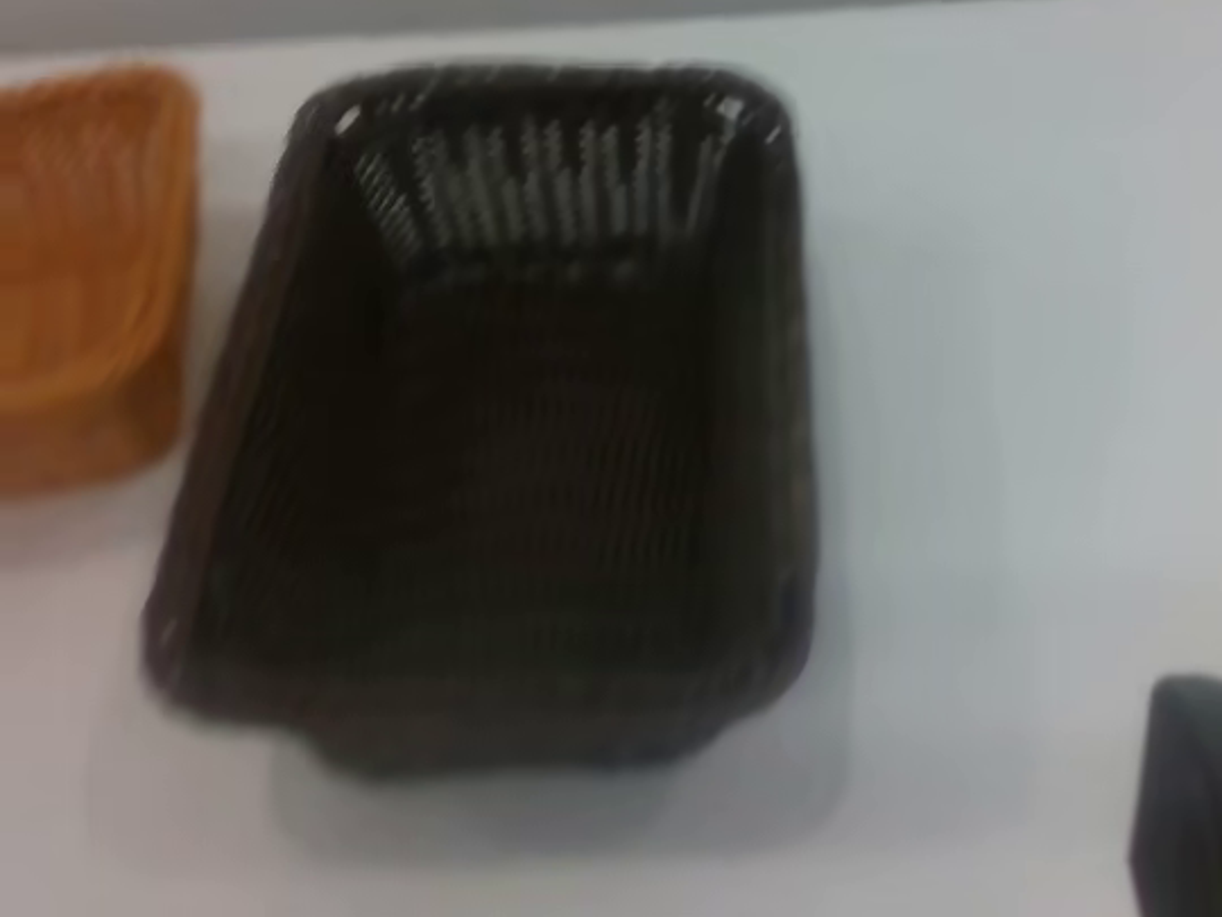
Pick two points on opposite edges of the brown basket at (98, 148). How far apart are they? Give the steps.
Real size ≈ 17.8 cm
Opposite edges: (98, 73), (98, 478)
Size in the image = 478 − 73 = 405 px
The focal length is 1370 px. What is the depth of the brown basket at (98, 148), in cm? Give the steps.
Depth = focal length × real size / size in the image = 1370 × 17.8 / 405 = 60.2 cm
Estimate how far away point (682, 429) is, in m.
0.562
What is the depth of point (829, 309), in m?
0.616
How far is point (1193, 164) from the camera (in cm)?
65.7
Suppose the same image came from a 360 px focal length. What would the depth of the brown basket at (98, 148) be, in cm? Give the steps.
Depth = focal length × real size / size in the image = 360 × 17.8 / 405 = 15.8 cm
